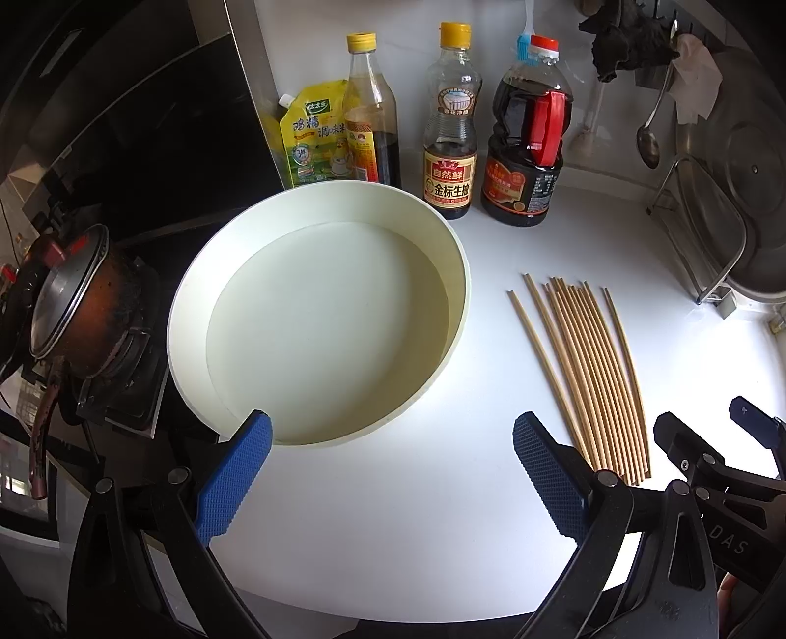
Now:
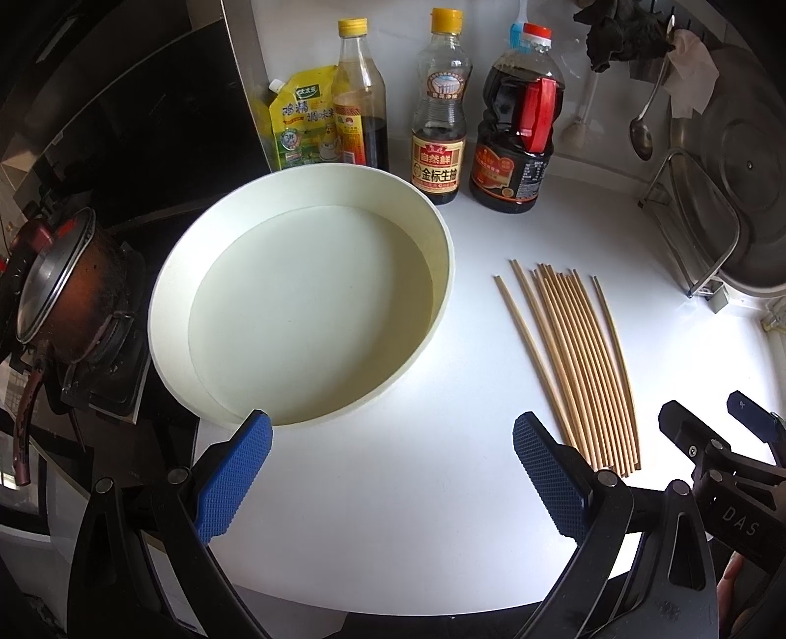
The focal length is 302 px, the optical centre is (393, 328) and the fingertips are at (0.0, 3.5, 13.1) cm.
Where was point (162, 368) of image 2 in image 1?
[181, 383]
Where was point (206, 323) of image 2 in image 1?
[224, 339]
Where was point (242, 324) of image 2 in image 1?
[260, 341]
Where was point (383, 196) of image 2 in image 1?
[397, 213]
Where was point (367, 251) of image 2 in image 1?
[382, 268]
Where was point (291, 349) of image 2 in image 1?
[309, 366]
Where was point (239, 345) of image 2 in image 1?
[258, 361]
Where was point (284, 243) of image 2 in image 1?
[300, 259]
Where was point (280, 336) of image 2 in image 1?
[299, 353]
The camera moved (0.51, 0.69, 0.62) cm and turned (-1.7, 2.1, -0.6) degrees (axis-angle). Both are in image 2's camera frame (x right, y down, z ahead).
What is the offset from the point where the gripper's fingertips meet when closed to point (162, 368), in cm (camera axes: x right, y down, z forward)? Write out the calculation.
Match in image 1: (181, 383)
Lens distortion: too large to triangulate
Depth by eye ~ 19.3 cm
Right of the camera ~ -18.9 cm
Down from the camera ~ 3.3 cm
From the fingertips = (right, down, depth) - fingertips = (-18.9, 3.3, 19.3) - (0.0, 3.5, 13.1) = (-18.9, -0.2, 6.2) cm
Is that point where the fingertips would close? no
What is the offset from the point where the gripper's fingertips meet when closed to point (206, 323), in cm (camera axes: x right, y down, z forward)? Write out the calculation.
Match in image 1: (224, 339)
Lens distortion: too large to triangulate
Depth by eye ~ 27.4 cm
Right of the camera ~ -19.7 cm
Down from the camera ~ -0.5 cm
From the fingertips = (right, down, depth) - fingertips = (-19.7, -0.5, 27.4) - (0.0, 3.5, 13.1) = (-19.7, -4.0, 14.3) cm
Is that point where the fingertips would close? no
